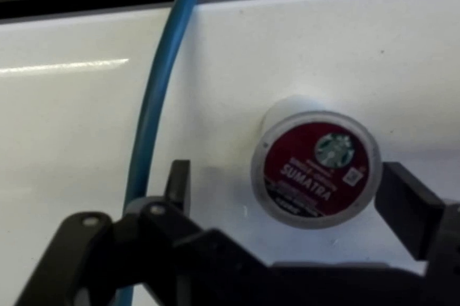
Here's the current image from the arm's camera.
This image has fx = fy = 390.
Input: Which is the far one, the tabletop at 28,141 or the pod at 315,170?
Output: tabletop
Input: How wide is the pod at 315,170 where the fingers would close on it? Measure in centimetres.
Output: 4.9
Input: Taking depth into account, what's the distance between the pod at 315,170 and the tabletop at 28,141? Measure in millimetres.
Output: 144
